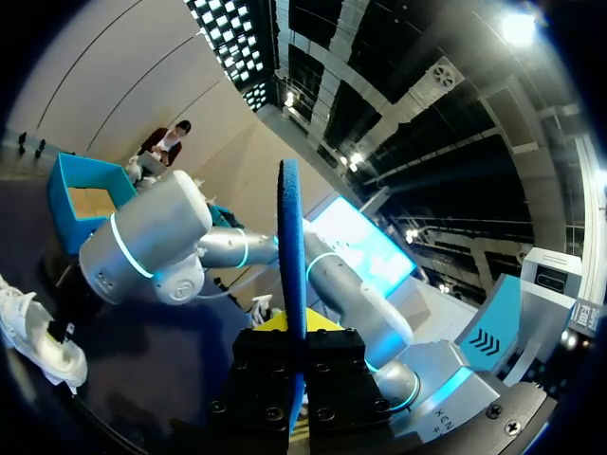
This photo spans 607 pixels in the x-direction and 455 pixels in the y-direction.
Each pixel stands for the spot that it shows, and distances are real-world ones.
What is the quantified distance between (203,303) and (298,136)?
7.308 metres

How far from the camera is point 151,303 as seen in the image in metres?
0.494

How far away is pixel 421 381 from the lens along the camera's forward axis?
0.316m

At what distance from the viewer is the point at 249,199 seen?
234.2 cm

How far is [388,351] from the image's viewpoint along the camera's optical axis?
252 millimetres

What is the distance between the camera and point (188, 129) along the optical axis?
1696mm

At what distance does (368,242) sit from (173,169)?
244.8cm

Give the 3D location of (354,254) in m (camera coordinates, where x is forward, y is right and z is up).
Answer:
(1.774, 0.475, -0.202)

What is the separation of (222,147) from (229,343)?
244.7 cm

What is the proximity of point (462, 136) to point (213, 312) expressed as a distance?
4298 mm

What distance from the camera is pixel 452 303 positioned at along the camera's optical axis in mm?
2158

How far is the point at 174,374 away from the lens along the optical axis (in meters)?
0.364

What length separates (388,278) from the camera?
5.183 feet

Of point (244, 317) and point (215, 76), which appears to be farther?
point (215, 76)

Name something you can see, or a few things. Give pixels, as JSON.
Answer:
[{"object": "insole", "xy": [291, 238]}]

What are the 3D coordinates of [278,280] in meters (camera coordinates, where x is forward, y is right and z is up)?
(2.097, -0.251, -0.511)

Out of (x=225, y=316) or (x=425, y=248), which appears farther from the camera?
(x=425, y=248)
